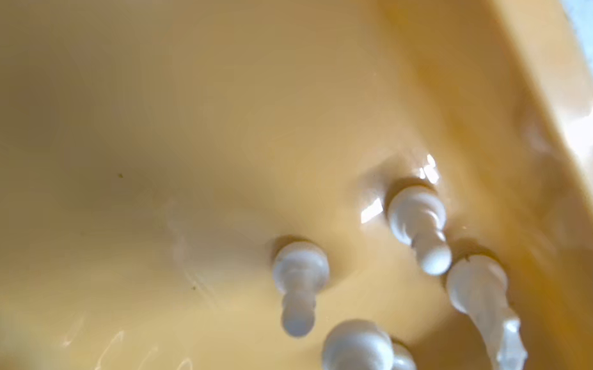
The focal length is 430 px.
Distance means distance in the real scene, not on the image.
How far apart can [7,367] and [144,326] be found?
39 mm

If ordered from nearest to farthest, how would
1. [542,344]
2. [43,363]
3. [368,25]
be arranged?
1. [368,25]
2. [542,344]
3. [43,363]

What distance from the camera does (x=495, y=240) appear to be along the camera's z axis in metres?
0.117

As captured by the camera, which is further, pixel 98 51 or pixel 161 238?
pixel 161 238

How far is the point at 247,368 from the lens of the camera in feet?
0.477

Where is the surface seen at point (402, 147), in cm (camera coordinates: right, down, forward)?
(2.8, -0.9, 10.8)

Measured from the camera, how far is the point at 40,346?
0.144 meters

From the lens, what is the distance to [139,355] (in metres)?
0.145

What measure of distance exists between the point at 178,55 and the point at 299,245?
5.5 cm

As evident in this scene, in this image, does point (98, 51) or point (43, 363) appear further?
point (43, 363)

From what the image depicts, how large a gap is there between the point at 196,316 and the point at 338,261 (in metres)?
0.046

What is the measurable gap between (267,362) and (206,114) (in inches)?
3.11

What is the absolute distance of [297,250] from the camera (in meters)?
0.119

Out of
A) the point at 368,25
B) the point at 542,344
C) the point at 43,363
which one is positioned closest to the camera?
the point at 368,25

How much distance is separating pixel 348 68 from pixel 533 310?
8.3 cm

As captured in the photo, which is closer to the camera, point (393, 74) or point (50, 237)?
point (393, 74)

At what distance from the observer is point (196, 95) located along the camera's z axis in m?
0.106

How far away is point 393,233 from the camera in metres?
0.119

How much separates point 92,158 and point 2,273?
0.045m

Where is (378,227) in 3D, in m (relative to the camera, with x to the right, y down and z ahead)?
(0.024, 0.011, 0.119)

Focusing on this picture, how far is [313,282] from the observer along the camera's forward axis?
117mm

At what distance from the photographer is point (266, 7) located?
9.6cm

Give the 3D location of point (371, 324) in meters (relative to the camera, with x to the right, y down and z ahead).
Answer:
(0.019, 0.032, 0.107)
